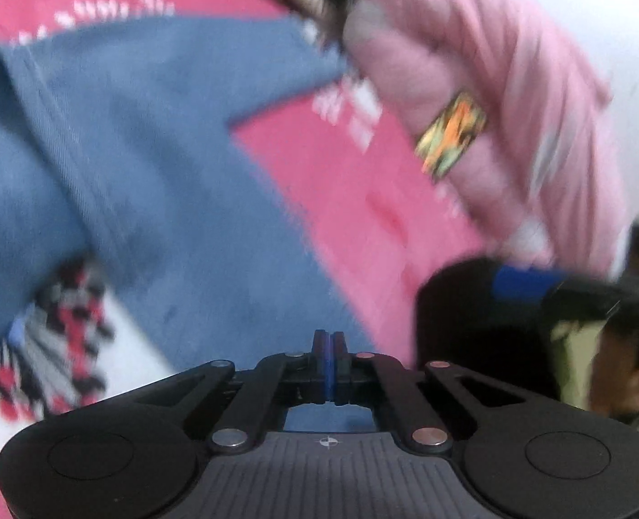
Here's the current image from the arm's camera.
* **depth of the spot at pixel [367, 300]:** 278 mm
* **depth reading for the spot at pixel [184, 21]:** 227 mm
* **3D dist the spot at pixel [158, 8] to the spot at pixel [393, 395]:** 359 mm
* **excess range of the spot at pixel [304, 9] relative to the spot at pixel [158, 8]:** 205 mm
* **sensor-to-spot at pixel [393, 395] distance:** 77 mm
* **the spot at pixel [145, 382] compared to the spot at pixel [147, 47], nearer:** the spot at pixel [145, 382]
